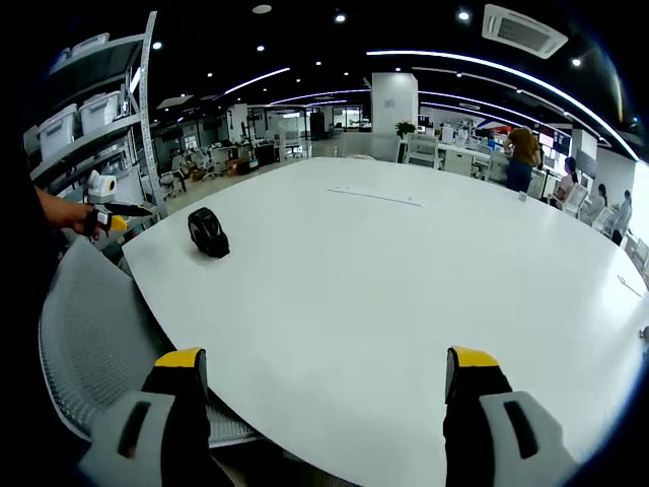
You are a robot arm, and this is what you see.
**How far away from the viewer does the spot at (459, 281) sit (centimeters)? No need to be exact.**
29 cm.

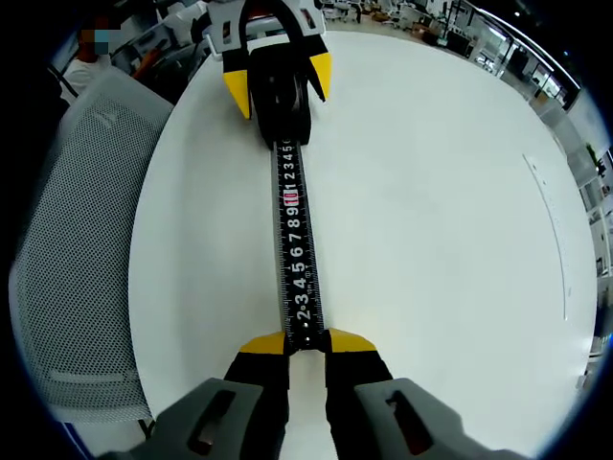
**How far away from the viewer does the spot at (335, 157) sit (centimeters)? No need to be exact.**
17 cm.

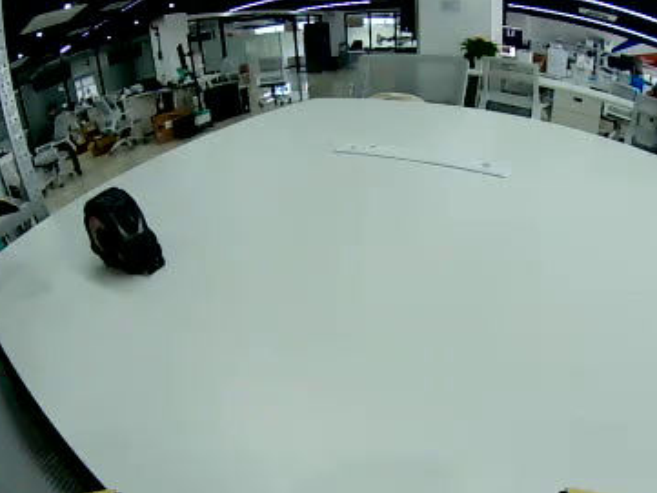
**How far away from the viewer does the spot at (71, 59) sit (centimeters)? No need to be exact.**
468 cm.

